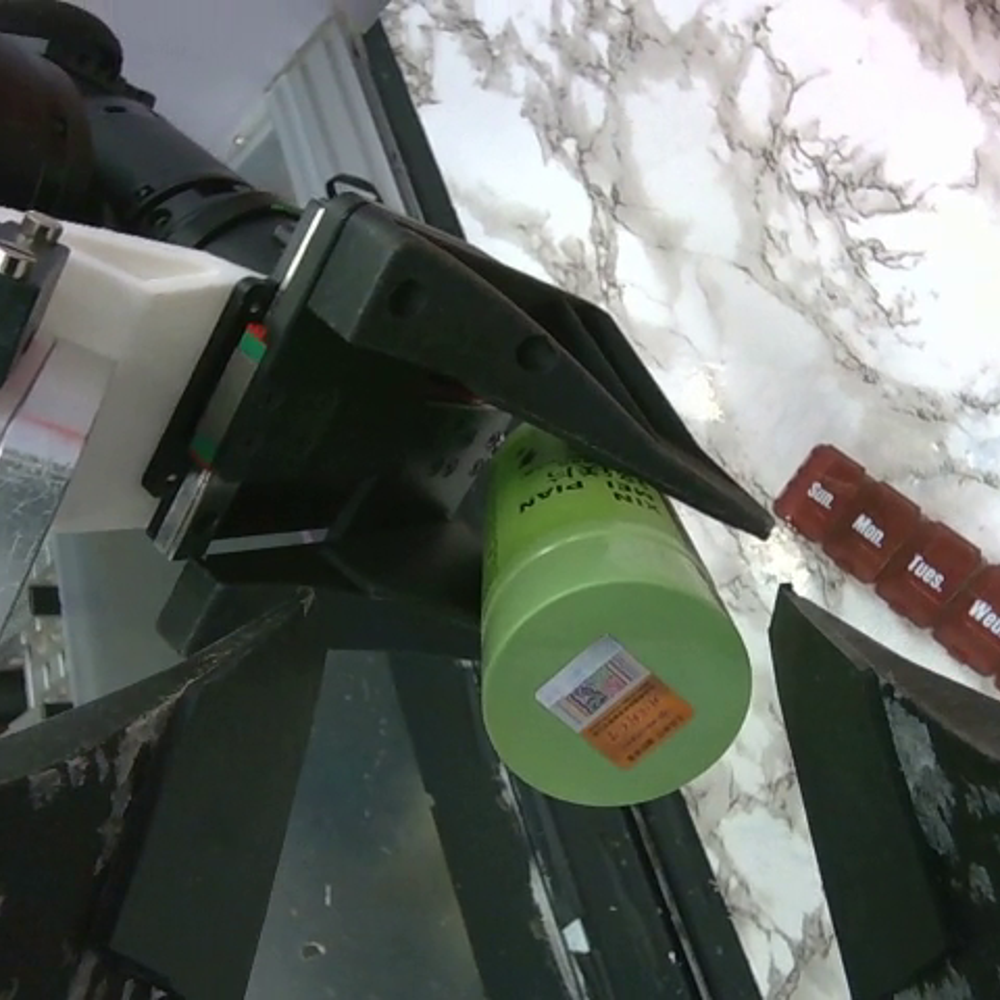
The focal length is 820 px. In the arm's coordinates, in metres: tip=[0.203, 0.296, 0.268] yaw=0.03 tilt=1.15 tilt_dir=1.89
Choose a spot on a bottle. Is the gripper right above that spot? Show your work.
Bottle: at (613, 655)
Where the gripper would land: (547, 612)
Offset right in the picture: about 0.013 m
Offset up in the picture: about -0.008 m
Picture right, in the arm's axes = (cos(yaw), sin(yaw)) = (cos(0.03), sin(0.03)) = (1.000, 0.030)
Picture up, in the arm's axes = (-sin(yaw), cos(yaw)) = (-0.030, 1.000)
Move = offset right * picture right + offset up * picture up = 0.013 * (1.000, 0.030) + (-0.008) * (-0.030, 1.000) = (0.013, -0.008) m
Goal = tip + move = (0.203, 0.296) + (0.013, -0.008) = (0.216, 0.288) m
Length of the move = sqrt(0.013^2 + (-0.008)^2) = 0.015 m
Lined up (within 0.02 m)? 0.015 < 0.02, so yes
